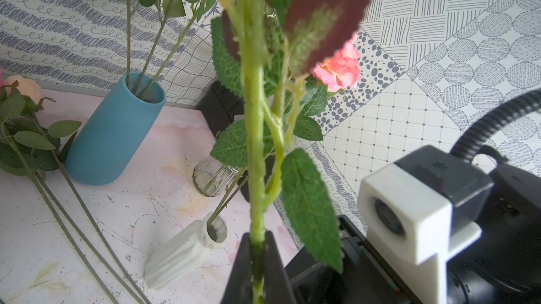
After turning the picture upside down, would the white vase at (x=183, y=254) end up nearer the bottom edge than the blue vase at (x=110, y=138)?

no

Pushing the blue vase at (x=110, y=138) from its right side in the image, would it travel toward the edge or the middle of the photo?

the edge

